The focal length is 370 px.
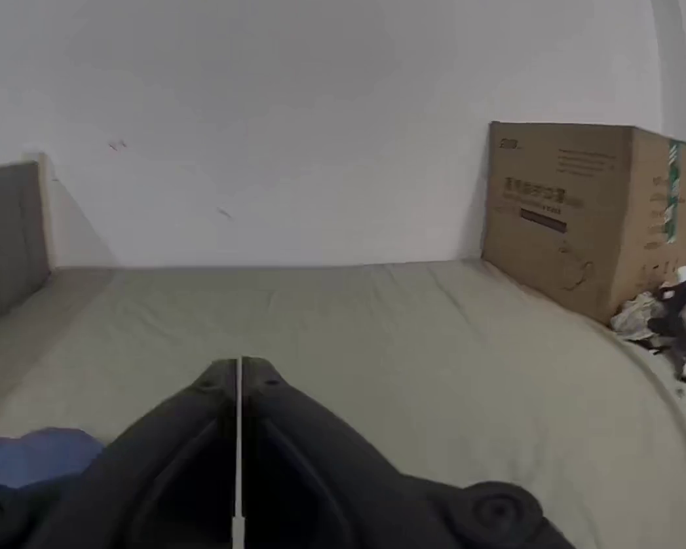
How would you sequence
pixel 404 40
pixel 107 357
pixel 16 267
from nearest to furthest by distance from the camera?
pixel 107 357 < pixel 16 267 < pixel 404 40

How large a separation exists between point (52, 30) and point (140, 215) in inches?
26.60

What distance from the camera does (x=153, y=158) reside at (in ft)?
3.125

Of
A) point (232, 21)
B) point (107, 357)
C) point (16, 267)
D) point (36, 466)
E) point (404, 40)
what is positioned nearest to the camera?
point (36, 466)

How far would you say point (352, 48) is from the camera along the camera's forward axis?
3.271 feet

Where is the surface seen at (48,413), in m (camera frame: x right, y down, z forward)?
(-0.420, 0.238, 0.423)

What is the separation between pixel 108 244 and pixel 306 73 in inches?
32.26

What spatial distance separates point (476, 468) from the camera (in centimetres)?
46.8

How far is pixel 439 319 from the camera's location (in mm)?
893

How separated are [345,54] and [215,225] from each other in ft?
2.179

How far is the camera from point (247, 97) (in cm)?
96.9

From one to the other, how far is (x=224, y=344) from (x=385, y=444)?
37.3cm

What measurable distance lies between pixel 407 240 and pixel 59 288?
109.7cm

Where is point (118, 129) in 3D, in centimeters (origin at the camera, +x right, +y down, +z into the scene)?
(-64.5, -41.9, 88.9)

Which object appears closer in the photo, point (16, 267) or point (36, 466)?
point (36, 466)

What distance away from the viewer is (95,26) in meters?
0.748

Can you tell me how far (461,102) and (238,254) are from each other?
0.903 m

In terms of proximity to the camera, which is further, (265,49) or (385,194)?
(385,194)

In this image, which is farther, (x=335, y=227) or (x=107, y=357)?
(x=335, y=227)

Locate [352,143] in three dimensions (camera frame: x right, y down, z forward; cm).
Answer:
(4.1, -39.6, 110.6)

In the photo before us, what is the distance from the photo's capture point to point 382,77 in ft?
3.464

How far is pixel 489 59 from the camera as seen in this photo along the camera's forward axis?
1134 millimetres

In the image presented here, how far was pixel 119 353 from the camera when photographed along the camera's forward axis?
61.8cm
